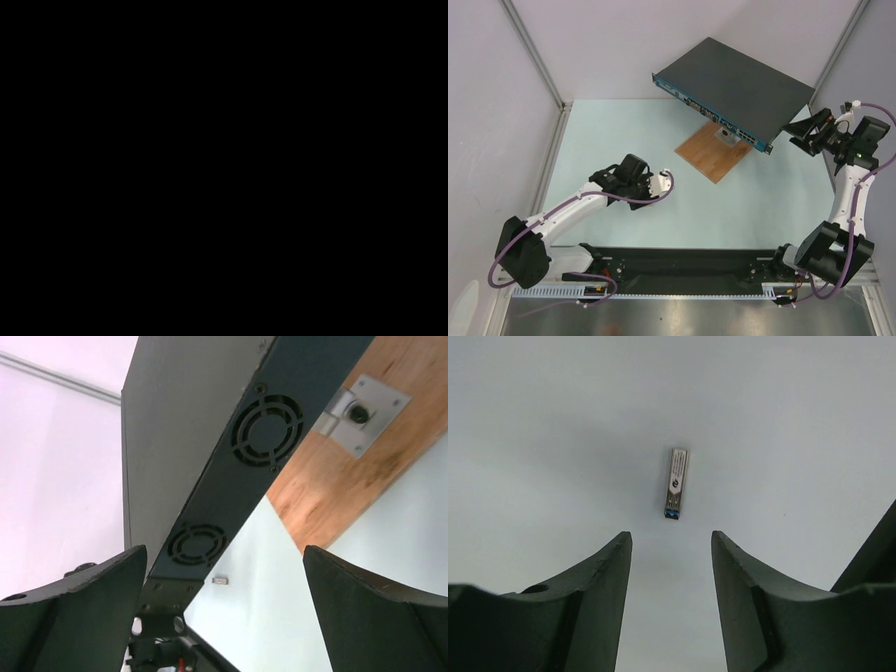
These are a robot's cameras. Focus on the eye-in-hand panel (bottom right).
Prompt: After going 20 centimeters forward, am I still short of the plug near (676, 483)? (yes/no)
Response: No

